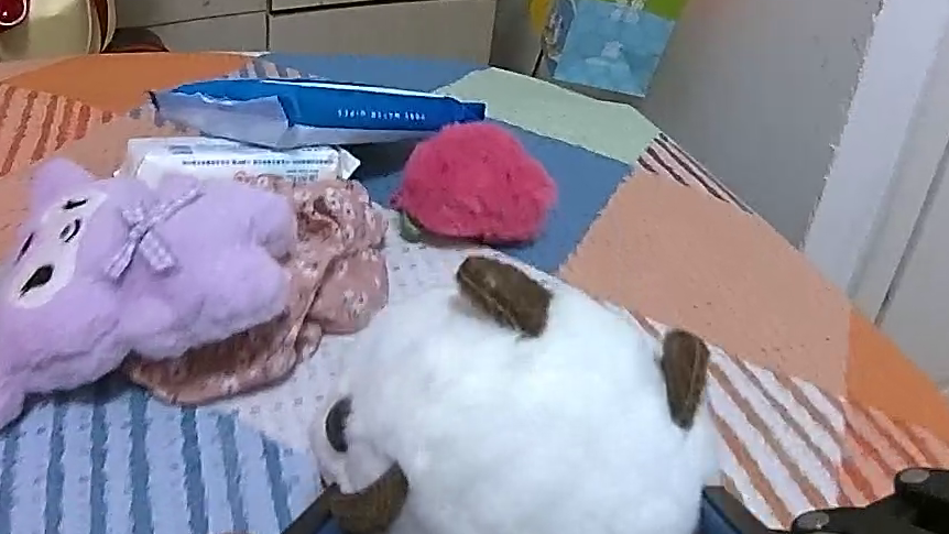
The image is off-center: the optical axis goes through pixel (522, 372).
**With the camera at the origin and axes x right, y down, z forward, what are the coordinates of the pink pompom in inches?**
[-0.7, -1.9, 11.8]

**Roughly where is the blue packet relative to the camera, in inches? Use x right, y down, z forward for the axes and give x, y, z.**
[-3.8, -2.8, 10.7]

